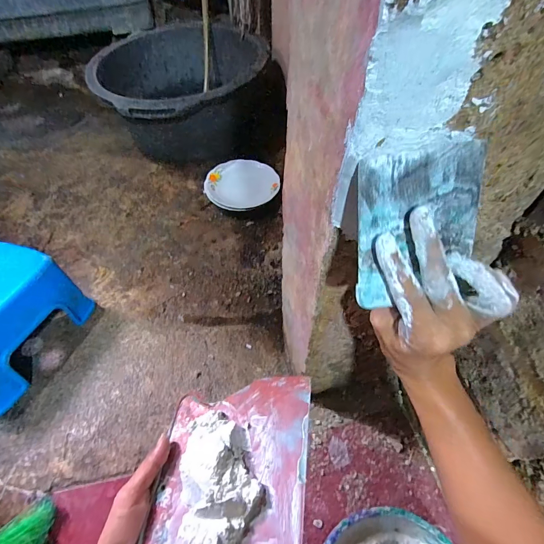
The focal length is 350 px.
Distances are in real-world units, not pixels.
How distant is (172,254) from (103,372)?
337 mm

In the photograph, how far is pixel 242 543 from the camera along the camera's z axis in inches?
10.21

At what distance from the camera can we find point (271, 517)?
26.7 centimetres

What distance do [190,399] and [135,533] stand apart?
12.1 centimetres

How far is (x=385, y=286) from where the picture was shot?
0.25m

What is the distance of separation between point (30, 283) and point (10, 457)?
0.968ft

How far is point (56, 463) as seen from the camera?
545 millimetres

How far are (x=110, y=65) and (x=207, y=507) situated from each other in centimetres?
131.9

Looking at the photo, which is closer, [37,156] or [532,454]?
[532,454]

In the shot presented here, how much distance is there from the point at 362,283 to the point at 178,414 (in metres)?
0.24

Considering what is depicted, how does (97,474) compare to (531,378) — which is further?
(97,474)

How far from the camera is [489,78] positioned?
7.44 inches

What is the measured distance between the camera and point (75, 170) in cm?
111.0

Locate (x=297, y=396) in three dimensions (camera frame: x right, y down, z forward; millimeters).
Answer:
(24, 121, 331)

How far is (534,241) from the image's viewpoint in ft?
1.01

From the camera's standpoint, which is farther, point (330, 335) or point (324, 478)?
point (324, 478)

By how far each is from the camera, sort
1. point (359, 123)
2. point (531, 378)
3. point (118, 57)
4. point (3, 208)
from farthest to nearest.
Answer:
point (118, 57) > point (3, 208) > point (531, 378) > point (359, 123)

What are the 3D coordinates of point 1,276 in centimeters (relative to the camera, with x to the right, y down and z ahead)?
(-50.7, 0.9, 63.0)

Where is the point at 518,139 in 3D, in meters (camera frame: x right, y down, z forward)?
(0.155, -0.083, 0.229)

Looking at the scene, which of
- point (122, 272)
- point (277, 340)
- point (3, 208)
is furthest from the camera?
point (3, 208)

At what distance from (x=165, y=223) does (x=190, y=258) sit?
15.5cm

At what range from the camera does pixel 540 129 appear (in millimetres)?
227

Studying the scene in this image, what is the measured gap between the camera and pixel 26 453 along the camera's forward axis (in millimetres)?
555
